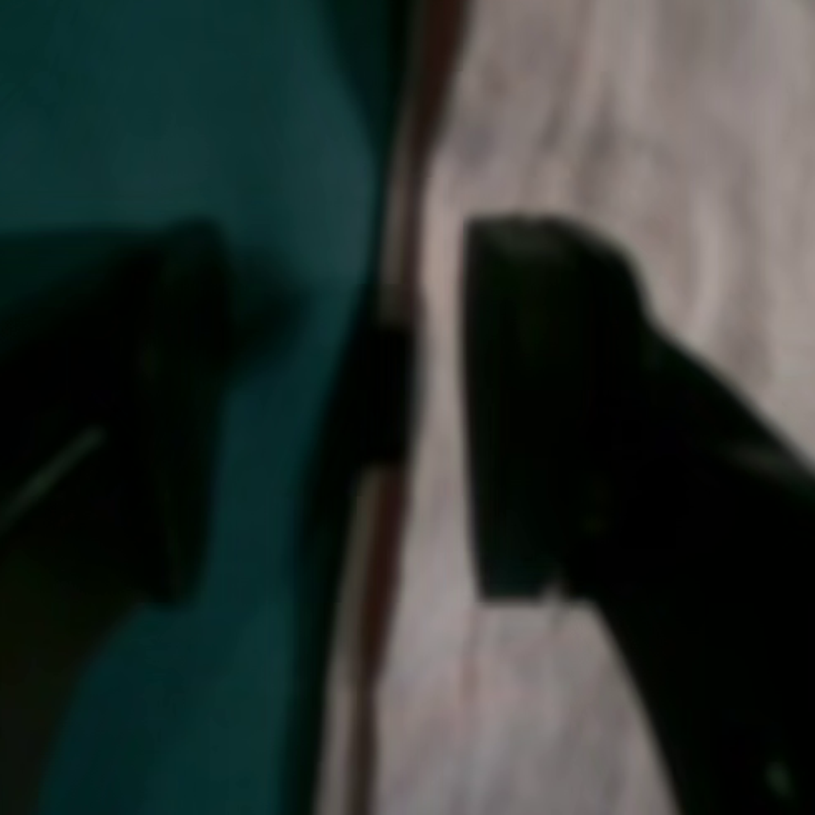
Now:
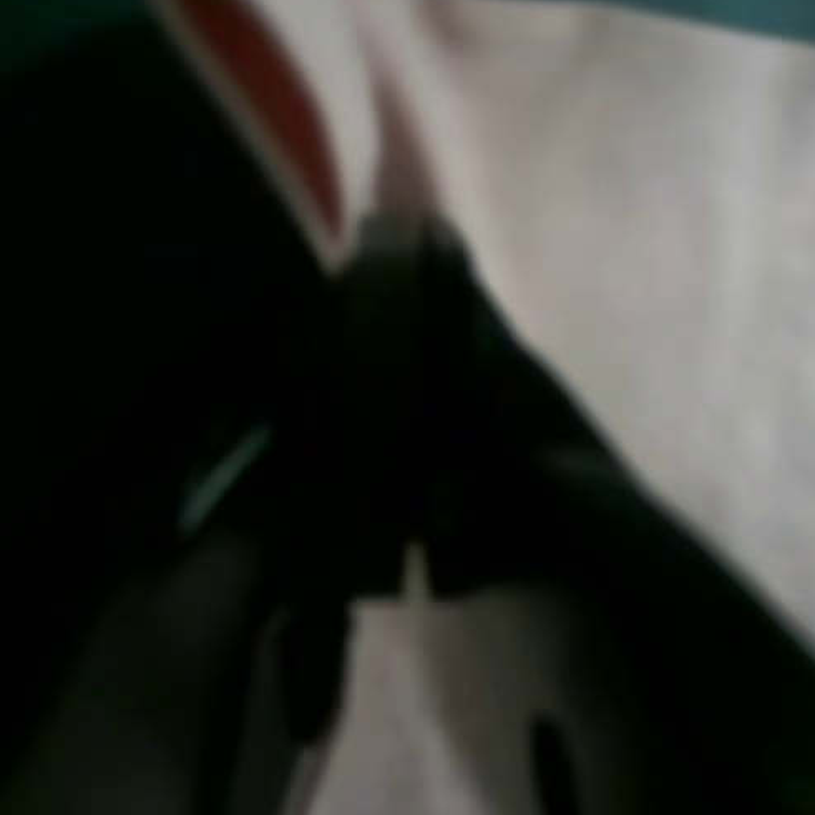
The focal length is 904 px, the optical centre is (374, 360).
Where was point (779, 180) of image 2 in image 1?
out of view
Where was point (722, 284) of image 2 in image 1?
out of view
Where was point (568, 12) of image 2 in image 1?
out of view
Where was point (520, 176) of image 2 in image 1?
out of view
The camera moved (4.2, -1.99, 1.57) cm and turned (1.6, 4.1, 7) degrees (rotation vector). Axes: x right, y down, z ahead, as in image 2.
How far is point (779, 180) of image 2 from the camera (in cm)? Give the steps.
In image 1: out of view, so can't triangulate
Depth by eye ≈ 19.1 cm
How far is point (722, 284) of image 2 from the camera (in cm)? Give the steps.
In image 1: out of view, so can't triangulate
Depth by eye ≈ 18.8 cm
